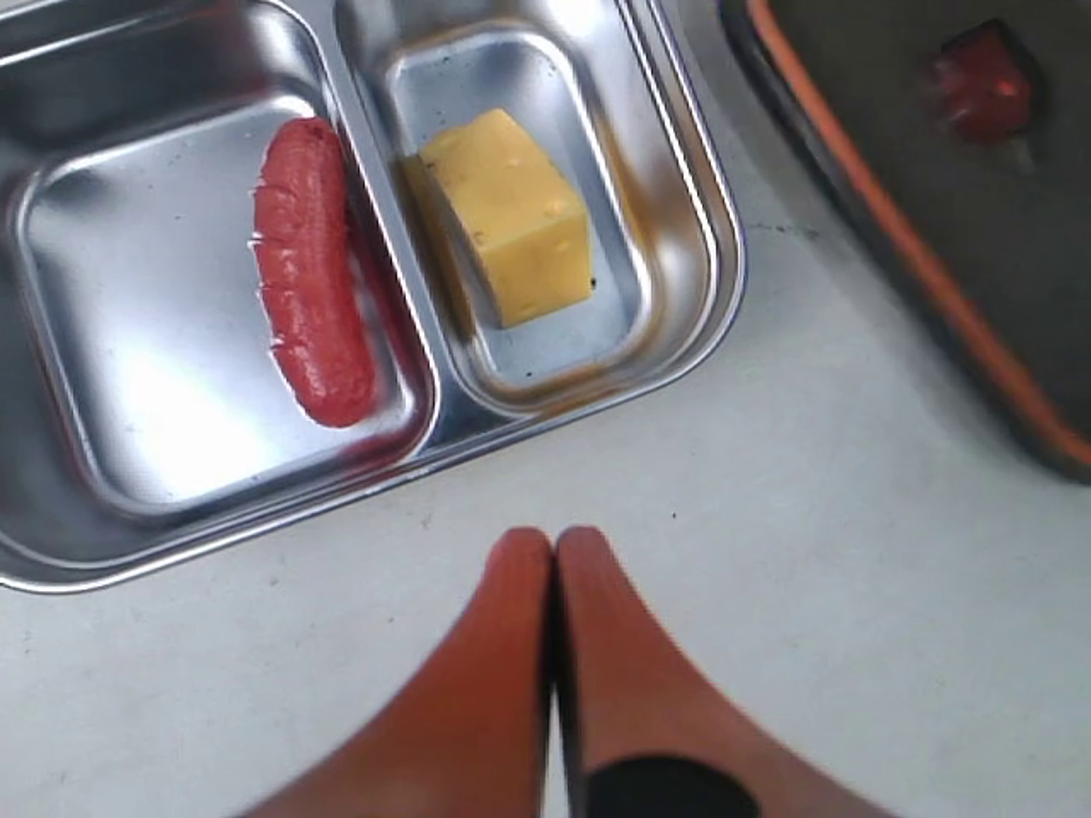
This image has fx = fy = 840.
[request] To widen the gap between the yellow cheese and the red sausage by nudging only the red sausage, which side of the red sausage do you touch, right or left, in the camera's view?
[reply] right
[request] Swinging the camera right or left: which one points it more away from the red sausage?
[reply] right
